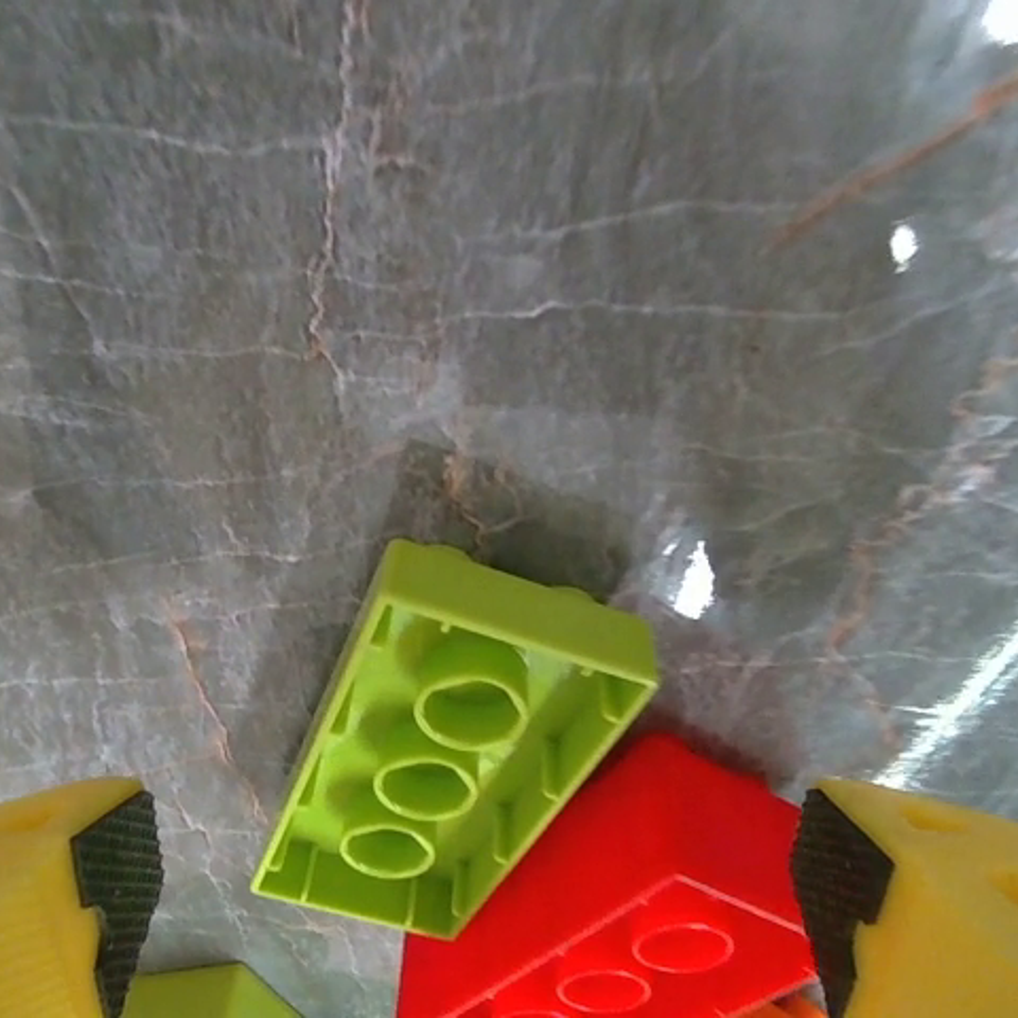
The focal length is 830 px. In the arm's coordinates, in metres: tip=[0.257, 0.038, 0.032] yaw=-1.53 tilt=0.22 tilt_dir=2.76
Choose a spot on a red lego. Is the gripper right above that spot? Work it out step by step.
Red lego: pixel (647, 906)
Going straight down, the gripper lands at: (479, 760)
Error right in the image: about 0.022 m
Error up in the image: about -0.018 m
Image right, in the arm's axes = (cos(yaw), sin(yaw)) = (cos(-1.53), sin(-1.53)) = (0.041, -0.999)
Image up, in the arm's axes = (-sin(yaw), cos(yaw)) = (0.999, 0.041)
Move = error right * image right + error up * image up = 0.022 * (0.041, -0.999) + (-0.018) * (0.999, 0.041) = (-0.017, -0.023) m
New position = tip + move = (0.257, 0.038) + (-0.017, -0.023) = (0.240, 0.015) m
Distance to move = sqrt((-0.017)^2 + (-0.023)^2) = 0.029 m
Lined up (within 0.02 m)? 0.029 >= 0.02, so no
